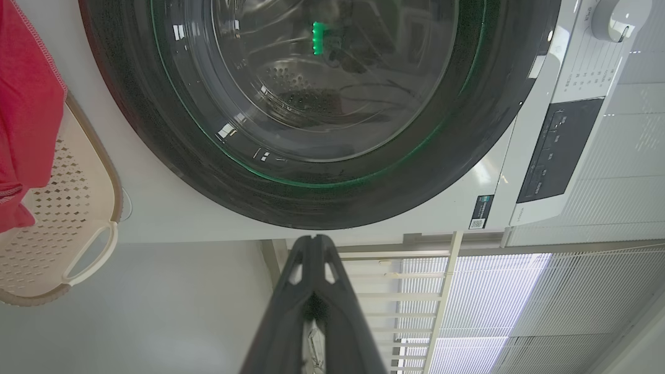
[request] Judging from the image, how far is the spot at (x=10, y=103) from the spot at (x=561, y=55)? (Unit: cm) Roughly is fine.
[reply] Approx. 63 cm
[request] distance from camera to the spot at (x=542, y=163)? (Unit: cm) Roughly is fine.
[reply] Approx. 45 cm
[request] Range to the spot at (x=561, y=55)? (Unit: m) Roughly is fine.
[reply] Approx. 0.37 m
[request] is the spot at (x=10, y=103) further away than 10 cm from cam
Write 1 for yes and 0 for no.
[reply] 1
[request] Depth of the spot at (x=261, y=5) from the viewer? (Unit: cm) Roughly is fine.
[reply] Approx. 37 cm
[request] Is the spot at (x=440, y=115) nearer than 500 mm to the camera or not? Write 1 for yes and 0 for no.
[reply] 1
